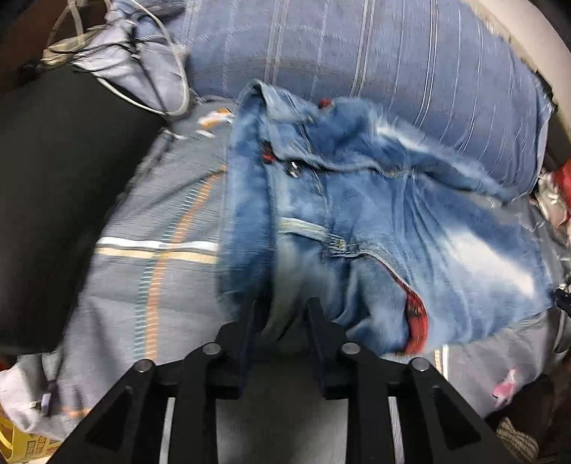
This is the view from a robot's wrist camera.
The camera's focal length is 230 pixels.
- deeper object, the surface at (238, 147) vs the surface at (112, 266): the surface at (238, 147)
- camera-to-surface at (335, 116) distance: 10.2 inches
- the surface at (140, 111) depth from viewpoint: 8.9 inches
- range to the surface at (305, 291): 5.6 inches
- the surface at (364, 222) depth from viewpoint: 7.1 inches
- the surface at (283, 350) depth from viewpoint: 5.3 inches
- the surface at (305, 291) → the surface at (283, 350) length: 1.6 inches
